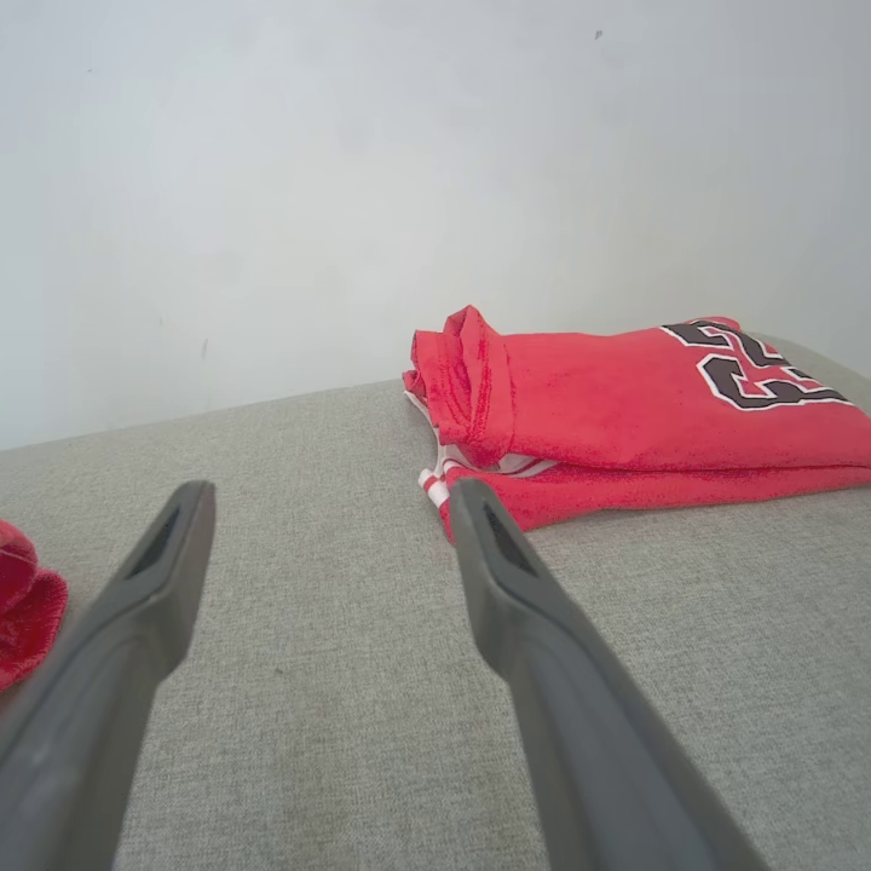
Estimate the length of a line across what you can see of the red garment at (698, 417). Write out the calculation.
Physical size ≈ 19.6 cm
Endpoints: (428, 417), (867, 417)
Size in the image = 867 − 428 = 439 px
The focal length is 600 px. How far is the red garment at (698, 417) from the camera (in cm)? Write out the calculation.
Depth = focal length × physical size ÷ size in the image = 600 × 19.6 ÷ 439 = 26.8 cm
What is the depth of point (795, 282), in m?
0.55
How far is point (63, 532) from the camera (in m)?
0.30
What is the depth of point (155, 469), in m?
0.35
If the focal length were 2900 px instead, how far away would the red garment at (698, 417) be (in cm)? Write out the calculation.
Depth = focal length × physical size ÷ size in the image = 2900 × 19.6 ÷ 439 = 129.5 cm
